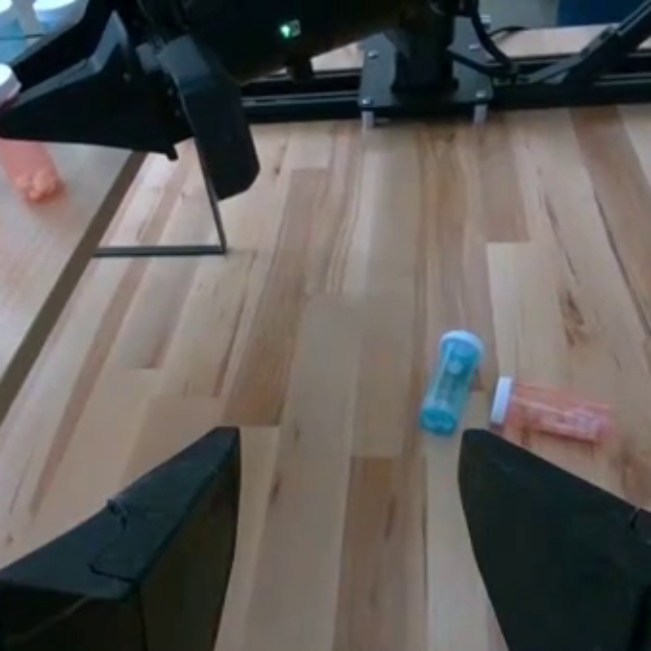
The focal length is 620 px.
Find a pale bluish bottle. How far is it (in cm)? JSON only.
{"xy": [461, 348], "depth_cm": 37.8}
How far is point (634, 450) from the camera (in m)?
0.339
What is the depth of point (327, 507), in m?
0.340
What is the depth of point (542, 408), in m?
0.351
